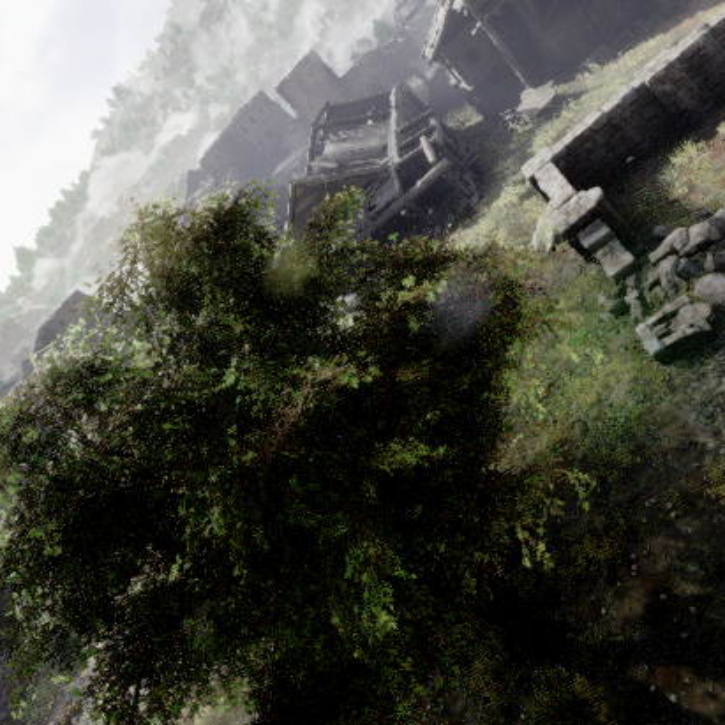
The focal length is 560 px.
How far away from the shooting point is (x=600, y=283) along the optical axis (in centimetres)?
1672

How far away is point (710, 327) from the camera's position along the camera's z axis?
1219 centimetres

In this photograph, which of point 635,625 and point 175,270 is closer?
point 175,270

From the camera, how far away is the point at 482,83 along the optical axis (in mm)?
36286

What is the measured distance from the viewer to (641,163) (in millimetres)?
19654

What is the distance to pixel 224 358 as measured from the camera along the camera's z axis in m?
7.02

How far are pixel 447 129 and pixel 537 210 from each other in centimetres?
1249

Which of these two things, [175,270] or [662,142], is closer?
[175,270]

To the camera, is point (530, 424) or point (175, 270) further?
point (530, 424)

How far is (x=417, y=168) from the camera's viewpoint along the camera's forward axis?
30681 mm

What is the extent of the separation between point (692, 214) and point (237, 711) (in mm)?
17259

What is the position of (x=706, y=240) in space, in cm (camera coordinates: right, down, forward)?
(863, -314, 1387)

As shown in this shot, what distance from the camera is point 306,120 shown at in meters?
59.1

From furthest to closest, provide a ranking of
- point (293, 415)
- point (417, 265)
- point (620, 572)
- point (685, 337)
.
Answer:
point (685, 337)
point (620, 572)
point (417, 265)
point (293, 415)

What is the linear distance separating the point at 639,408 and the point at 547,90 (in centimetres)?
2312

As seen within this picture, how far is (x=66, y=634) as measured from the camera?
8.09 m

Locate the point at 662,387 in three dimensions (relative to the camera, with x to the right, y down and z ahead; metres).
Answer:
(6.52, 0.43, 12.51)

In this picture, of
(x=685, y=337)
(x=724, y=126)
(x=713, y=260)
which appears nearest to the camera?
(x=685, y=337)

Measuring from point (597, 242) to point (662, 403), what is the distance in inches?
221

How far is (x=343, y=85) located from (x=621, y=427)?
55664mm

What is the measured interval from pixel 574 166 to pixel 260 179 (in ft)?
195

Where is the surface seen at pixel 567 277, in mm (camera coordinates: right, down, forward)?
(6654, -2887, 18193)

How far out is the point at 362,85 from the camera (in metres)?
57.7
